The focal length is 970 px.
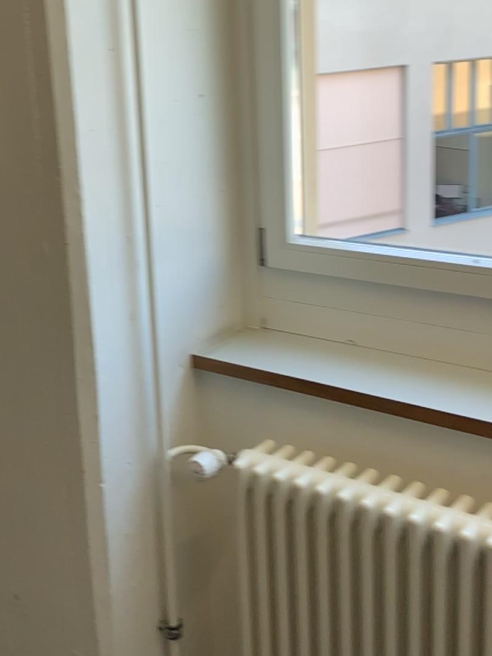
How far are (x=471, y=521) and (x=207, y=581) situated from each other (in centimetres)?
76

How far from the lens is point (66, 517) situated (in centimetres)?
198

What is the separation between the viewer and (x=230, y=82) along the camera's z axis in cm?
201

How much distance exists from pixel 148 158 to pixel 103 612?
3.04ft

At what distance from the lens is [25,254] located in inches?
72.3

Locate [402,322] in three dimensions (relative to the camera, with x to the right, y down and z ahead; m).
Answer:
(0.33, -0.01, 2.06)

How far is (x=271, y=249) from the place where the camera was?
7.13 feet

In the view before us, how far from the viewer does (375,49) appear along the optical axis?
244 centimetres

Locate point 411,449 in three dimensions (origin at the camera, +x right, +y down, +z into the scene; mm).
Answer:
(310, 225, 1878)

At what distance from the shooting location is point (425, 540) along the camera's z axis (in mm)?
1747

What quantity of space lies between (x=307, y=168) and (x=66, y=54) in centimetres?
77

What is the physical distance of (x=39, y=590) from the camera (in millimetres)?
2100

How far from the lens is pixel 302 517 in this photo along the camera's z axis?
1.88 metres

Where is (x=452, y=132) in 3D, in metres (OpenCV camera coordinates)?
(0.96, -0.91, 4.50)

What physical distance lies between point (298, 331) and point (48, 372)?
0.59 metres

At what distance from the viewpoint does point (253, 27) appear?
1.99 meters
